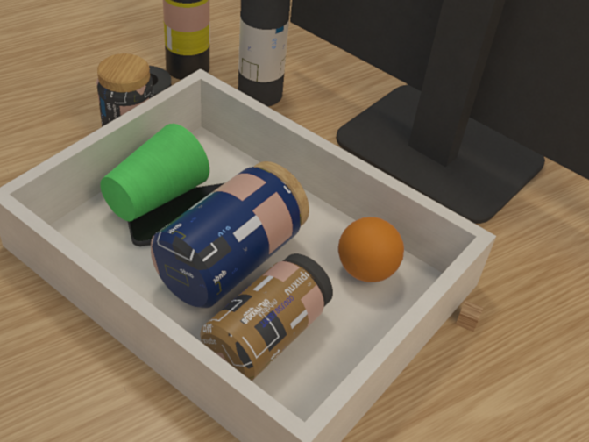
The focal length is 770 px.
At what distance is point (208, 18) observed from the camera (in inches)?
38.61

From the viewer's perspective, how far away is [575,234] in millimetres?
878

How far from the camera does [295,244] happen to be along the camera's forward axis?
82.8cm

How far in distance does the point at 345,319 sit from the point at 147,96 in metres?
0.343

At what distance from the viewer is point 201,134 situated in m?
0.944

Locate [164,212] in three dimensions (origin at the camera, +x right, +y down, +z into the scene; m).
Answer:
(-0.142, -0.009, 0.834)

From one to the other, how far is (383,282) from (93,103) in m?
0.447

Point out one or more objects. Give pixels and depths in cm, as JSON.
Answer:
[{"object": "jar", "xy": [230, 233], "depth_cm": 71.5}, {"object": "monitor", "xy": [507, 82], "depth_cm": 84.0}, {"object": "block", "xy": [469, 316], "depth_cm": 75.9}, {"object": "cup", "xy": [156, 173], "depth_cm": 79.7}]

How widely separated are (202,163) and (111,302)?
8.20 inches

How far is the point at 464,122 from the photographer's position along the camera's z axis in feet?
2.925

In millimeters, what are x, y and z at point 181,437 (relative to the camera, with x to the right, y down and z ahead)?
(-98, 187, 662)

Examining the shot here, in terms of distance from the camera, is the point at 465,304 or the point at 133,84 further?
the point at 133,84

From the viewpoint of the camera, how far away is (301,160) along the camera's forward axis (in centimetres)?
86.6

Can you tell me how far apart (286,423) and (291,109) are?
0.503m

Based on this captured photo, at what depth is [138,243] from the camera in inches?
31.56

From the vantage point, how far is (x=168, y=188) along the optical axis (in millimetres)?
809
